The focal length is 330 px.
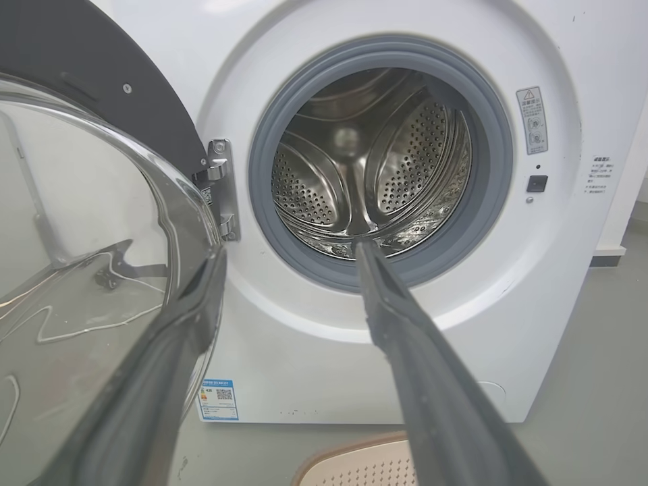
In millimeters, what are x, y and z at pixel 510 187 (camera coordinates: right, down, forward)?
(247, -73, 453)

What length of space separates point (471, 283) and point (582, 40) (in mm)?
327

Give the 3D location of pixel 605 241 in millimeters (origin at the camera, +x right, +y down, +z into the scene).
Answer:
(936, -4, 1140)

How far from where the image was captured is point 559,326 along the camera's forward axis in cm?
53.1

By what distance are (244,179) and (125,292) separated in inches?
8.55

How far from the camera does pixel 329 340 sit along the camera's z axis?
0.53 metres

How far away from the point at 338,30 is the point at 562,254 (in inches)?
16.46

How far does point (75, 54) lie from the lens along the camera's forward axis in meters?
0.22

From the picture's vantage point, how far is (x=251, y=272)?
49.4cm

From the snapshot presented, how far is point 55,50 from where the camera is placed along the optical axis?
204 millimetres

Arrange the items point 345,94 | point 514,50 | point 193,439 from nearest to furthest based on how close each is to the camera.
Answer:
1. point 514,50
2. point 193,439
3. point 345,94

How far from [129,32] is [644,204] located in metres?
1.98

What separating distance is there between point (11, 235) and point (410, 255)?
47.5 centimetres

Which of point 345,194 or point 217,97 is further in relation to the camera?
point 345,194

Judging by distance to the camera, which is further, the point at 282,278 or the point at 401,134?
the point at 401,134

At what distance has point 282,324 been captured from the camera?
0.52 metres

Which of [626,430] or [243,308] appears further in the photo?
[626,430]

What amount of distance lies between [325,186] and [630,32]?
1.920ft

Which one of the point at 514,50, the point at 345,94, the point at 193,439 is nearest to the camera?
the point at 514,50

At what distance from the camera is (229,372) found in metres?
0.56

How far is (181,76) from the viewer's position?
0.36m

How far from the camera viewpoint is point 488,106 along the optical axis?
401 mm

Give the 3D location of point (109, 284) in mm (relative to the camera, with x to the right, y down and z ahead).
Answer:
(-175, 34, 256)
